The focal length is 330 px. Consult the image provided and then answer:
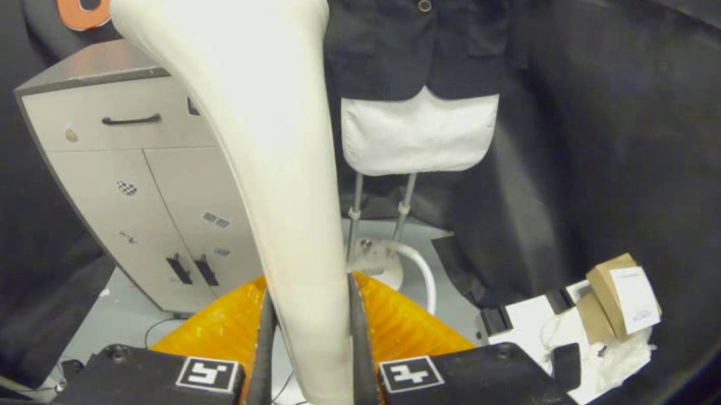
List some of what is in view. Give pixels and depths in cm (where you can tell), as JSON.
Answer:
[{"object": "white dress form", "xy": [420, 129], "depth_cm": 60.3}, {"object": "grey cabinet", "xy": [137, 172], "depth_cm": 49.5}, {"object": "white hose", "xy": [428, 278]}, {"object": "white garment steamer", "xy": [258, 121]}]

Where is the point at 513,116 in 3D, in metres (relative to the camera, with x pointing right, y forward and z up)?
(0.513, 0.961, 0.296)

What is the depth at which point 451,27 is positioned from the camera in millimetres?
489

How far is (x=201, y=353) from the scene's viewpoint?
8.2 cm

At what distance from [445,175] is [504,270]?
52.5 centimetres

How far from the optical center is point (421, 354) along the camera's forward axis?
9.2cm

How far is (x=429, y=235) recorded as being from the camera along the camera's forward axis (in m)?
1.552

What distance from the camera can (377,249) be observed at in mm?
1159

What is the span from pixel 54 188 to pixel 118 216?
607 millimetres

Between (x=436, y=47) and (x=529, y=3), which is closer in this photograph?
(x=436, y=47)

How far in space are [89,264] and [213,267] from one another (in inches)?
31.86

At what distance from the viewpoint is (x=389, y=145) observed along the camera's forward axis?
2.015 feet

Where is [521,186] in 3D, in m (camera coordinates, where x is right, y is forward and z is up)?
(0.566, 1.050, 0.039)

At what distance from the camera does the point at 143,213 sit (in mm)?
568

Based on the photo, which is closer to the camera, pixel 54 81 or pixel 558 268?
pixel 54 81

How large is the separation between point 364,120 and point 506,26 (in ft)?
1.181

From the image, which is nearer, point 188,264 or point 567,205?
point 188,264

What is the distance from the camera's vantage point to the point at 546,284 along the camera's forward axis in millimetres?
1012
